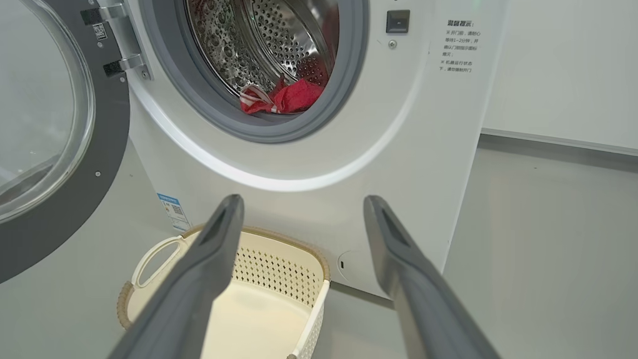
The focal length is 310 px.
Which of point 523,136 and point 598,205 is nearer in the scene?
point 598,205

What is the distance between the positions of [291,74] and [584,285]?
0.76 m

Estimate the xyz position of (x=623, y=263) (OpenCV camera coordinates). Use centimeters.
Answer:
(61.3, 16.9, 63.7)

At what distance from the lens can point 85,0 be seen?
1.270 feet

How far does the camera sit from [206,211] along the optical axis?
602 millimetres

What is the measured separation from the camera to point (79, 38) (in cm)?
38.8

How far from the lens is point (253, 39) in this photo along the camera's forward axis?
30.72 inches

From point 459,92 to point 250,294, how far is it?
0.49 m

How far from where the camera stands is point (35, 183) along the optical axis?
0.37m

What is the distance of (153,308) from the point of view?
0.209ft

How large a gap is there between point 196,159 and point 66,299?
439mm

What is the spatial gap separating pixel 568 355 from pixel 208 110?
0.70m

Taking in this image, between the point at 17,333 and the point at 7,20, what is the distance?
576mm

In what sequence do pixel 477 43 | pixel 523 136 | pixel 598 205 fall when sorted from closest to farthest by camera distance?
pixel 477 43 < pixel 598 205 < pixel 523 136

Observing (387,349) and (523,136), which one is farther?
(523,136)

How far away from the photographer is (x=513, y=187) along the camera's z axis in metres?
0.86

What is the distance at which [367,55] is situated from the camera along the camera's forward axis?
1.170ft

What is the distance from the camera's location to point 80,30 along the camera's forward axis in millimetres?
389

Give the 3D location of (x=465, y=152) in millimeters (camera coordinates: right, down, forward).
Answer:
(162, -30, 359)

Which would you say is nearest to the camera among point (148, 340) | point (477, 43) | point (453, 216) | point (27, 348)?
point (148, 340)

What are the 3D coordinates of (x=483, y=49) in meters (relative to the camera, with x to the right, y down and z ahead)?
(0.150, -0.119, 0.300)

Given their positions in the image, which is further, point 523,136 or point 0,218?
point 523,136

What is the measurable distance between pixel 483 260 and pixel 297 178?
44.9 cm
